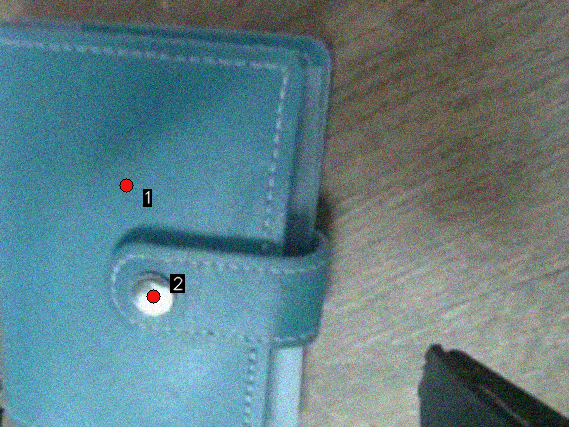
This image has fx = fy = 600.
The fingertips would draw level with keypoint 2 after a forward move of 3.2 cm.
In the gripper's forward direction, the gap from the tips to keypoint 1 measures 4.3 cm.
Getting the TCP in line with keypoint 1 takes 1.8 cm left and 1.4 cm up.
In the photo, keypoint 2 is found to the left of the gripper.
